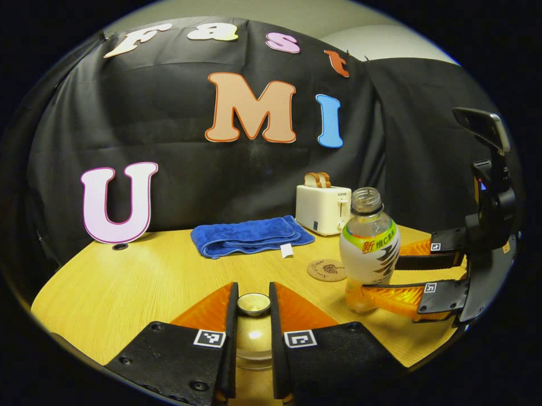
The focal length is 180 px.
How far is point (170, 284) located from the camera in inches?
10.98

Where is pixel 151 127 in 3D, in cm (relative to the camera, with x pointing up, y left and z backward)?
(31.9, 42.7, -50.1)

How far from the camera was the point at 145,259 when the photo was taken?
367 mm

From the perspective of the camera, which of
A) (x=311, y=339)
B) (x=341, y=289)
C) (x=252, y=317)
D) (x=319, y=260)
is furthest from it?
(x=319, y=260)

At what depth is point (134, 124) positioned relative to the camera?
0.466 meters

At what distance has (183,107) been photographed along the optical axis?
523mm

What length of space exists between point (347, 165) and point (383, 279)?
2.964ft

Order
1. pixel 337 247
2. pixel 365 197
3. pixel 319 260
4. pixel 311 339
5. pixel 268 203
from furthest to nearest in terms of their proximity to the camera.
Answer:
pixel 268 203 > pixel 337 247 > pixel 319 260 > pixel 365 197 > pixel 311 339

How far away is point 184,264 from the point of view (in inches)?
14.69

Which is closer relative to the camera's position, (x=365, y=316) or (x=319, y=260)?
(x=365, y=316)

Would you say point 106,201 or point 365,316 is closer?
point 365,316

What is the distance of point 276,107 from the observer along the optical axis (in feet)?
2.187

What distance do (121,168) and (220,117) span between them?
1.403ft

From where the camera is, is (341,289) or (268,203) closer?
(341,289)

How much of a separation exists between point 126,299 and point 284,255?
39.4 centimetres

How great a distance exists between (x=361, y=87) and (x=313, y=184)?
1.028 metres

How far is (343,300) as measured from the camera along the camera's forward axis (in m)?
0.251

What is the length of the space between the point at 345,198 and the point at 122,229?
0.783 meters

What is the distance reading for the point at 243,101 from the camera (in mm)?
589

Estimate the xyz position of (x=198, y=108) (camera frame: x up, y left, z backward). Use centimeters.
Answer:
(40.2, 26.0, -54.7)

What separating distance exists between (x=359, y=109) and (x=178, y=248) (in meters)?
1.296

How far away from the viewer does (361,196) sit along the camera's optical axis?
0.163m

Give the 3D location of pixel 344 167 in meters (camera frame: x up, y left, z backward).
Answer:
(0.224, -0.414, -0.938)
